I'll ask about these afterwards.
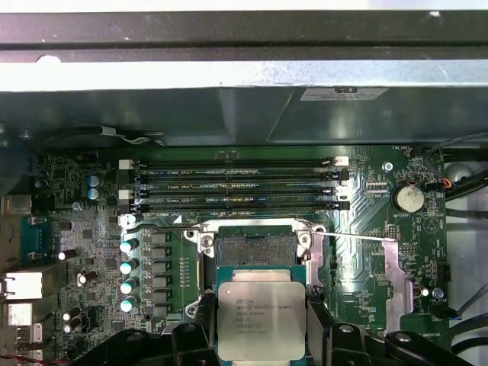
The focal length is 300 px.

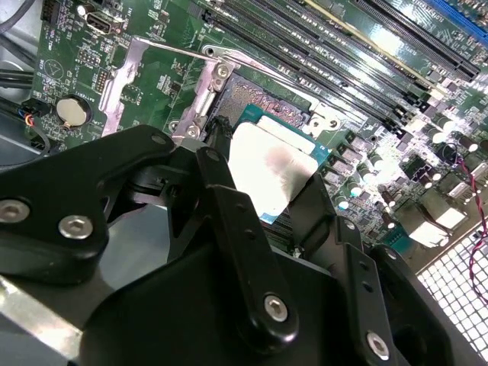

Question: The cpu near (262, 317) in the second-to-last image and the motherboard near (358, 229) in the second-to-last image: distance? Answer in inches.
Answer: The vector from the cpu near (262, 317) in the second-to-last image to the motherboard near (358, 229) in the second-to-last image has a length of 4.5 inches.

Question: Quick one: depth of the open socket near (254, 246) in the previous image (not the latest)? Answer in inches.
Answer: By my estimate, the open socket near (254, 246) in the previous image (not the latest) is 8.6 inches from the camera.

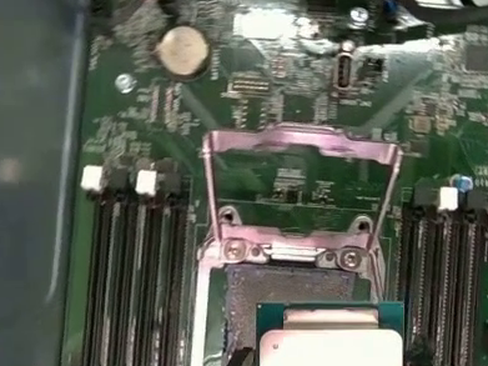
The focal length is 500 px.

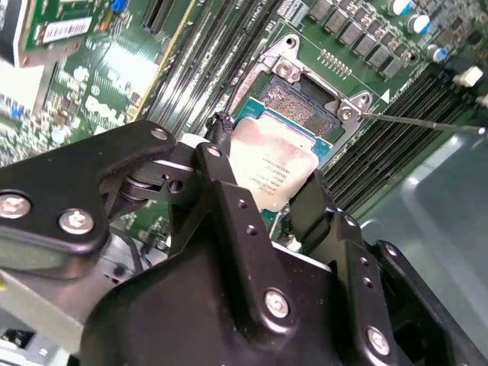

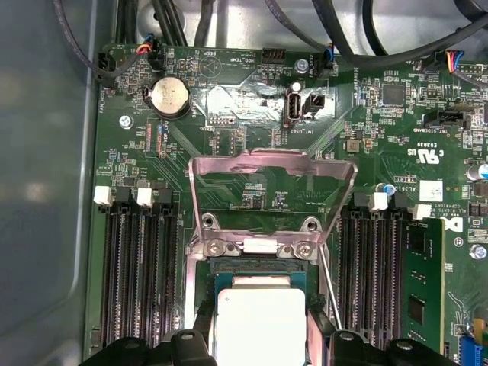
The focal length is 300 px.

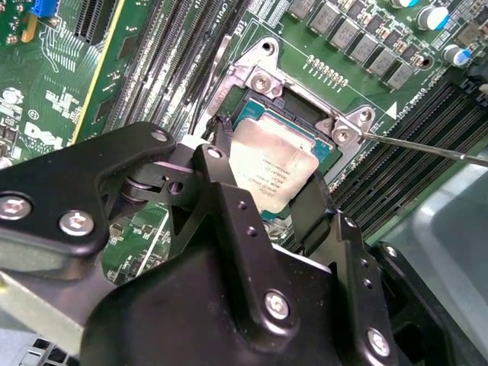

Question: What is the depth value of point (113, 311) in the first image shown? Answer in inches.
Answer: The camera sees point (113, 311) in the first image shown at a depth of 8.6 inches.

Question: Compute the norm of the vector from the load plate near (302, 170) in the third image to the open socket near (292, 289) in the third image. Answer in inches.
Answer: A string stretched from the load plate near (302, 170) in the third image to the open socket near (292, 289) in the third image would measure 1.9 inches.

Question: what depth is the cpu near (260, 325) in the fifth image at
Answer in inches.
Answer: The cpu near (260, 325) in the fifth image lies at roughly 5.7 inches from the camera.

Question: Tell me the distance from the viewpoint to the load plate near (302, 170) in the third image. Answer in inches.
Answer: The image puts the load plate near (302, 170) in the third image at a depth of 8.0 inches.

